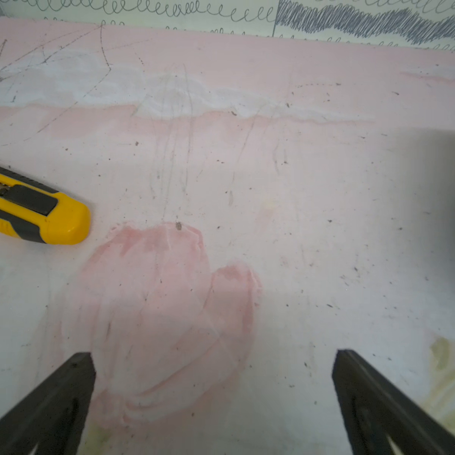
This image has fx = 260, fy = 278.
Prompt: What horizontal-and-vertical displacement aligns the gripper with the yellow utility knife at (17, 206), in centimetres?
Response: 11.9 left and 2.7 up

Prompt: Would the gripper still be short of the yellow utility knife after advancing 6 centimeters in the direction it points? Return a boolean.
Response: true

